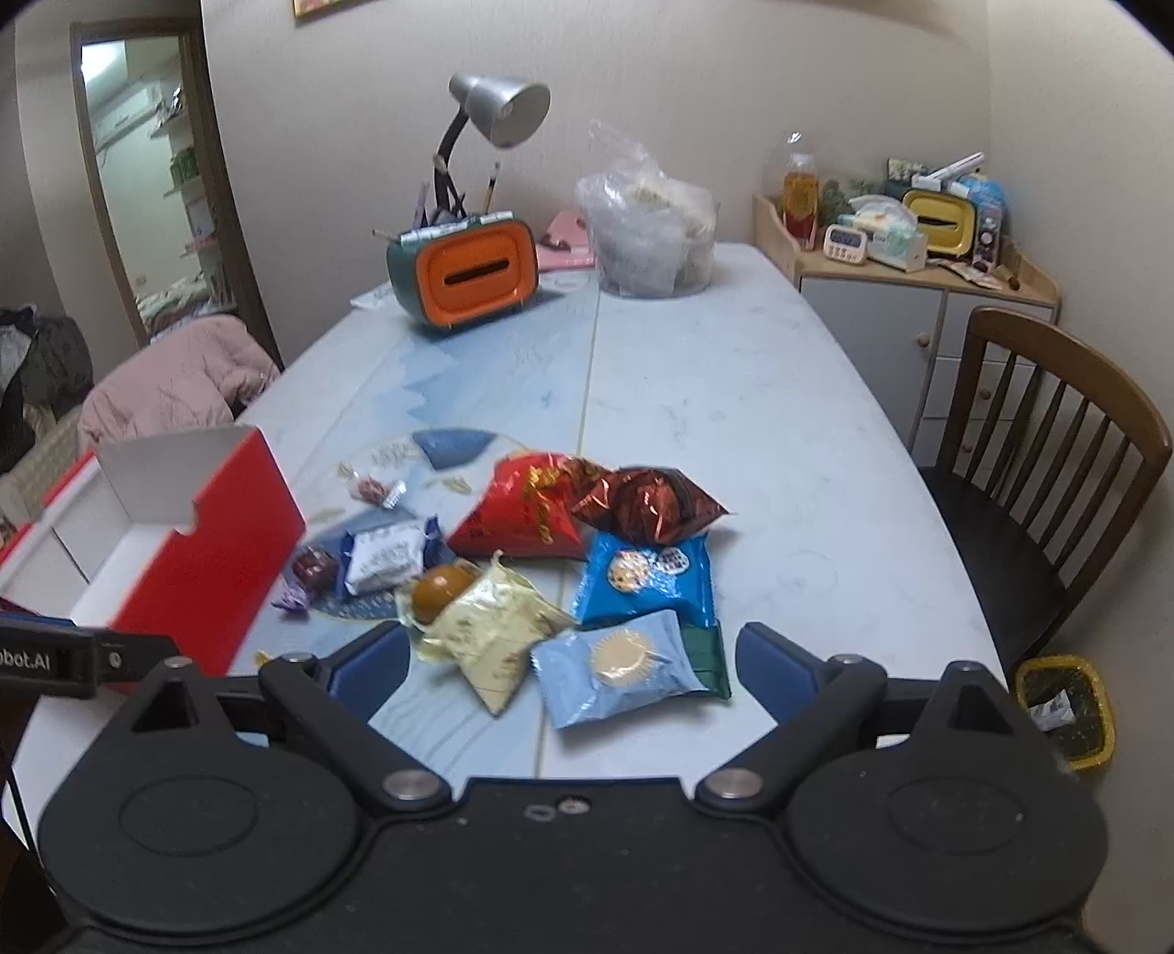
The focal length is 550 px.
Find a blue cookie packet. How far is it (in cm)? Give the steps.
Location: (625, 581)
Opposite edges: (581, 577), (711, 580)
Apparent span = sqrt((711 - 581)^2 + (580 - 577)^2) = 130 px
True span: about 8.2 cm
Distance from the camera = focal length * true span / apparent span = 550 * 8.2 / 130 = 34.7 cm
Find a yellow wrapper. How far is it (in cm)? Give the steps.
Location: (491, 627)
Opposite edges: (462, 672), (535, 589)
Apparent span = sqrt((535 - 462)^2 + (672 - 589)^2) = 111 px
True span: about 6.3 cm
Distance from the camera = focal length * true span / apparent span = 550 * 6.3 / 111 = 31.2 cm
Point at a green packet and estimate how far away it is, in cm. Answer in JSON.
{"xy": [703, 641], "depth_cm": 30.5}
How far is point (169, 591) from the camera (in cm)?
27.8
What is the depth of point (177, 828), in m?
0.039
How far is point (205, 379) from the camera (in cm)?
97.6
